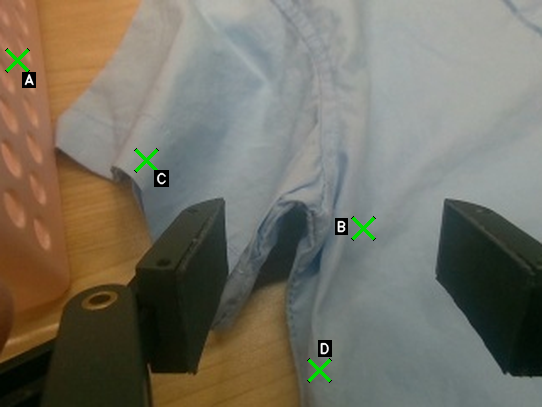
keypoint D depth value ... 0.115 metres
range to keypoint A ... 0.129 metres
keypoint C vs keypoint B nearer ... keypoint C
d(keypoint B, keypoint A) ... 0.132 metres
